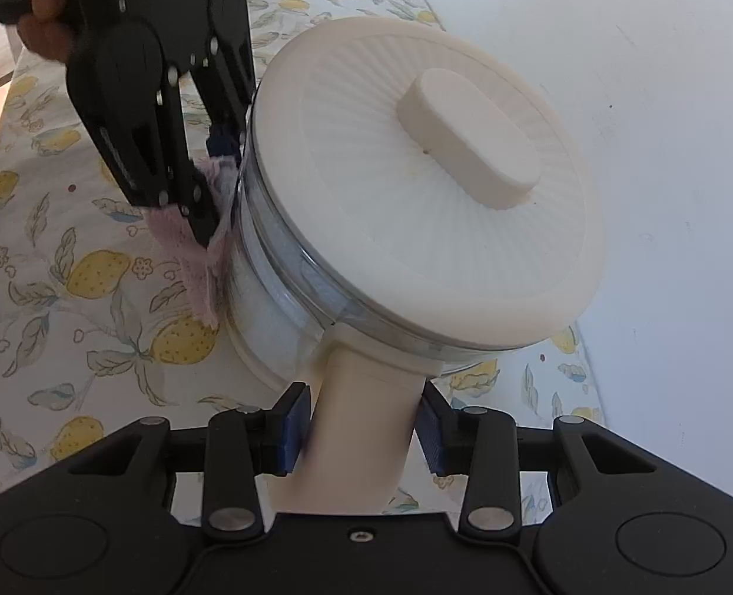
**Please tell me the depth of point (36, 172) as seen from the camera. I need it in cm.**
25.4 centimetres

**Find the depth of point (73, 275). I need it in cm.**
24.4 centimetres

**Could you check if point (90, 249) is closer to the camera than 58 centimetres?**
Yes

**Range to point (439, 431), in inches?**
3.9 inches

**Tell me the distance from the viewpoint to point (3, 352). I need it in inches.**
8.2 inches

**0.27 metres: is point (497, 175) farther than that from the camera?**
No

